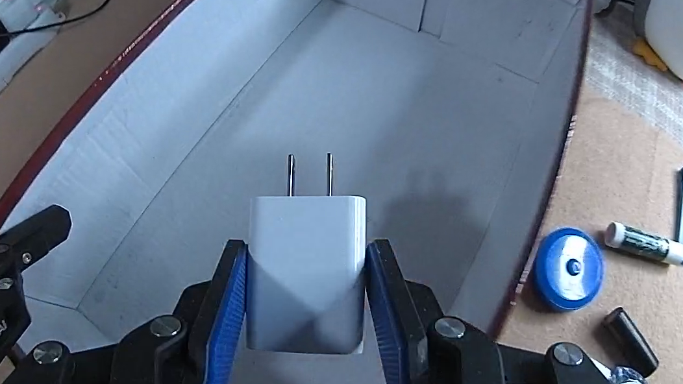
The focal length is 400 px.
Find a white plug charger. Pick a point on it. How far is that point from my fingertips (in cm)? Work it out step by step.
Where the fingertips would meet: at (309, 258), depth ≈ 12.9 cm
White plug charger: at (306, 249), depth ≈ 11.1 cm
Ahead = object depth - fingertip depth = 11.1 - 12.9 = -1.8 cm
Right of the fingertips ≈ -0.1 cm
Down from the fingertips ≈ -0.8 cm
Straight-line distance = √(ahead² + right² + down²) = √((-1.8)² + (-0.1)² + (-0.8)²) = 2.0 cm
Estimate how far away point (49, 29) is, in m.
0.33
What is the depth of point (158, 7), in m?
0.34
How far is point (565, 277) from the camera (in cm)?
18.3
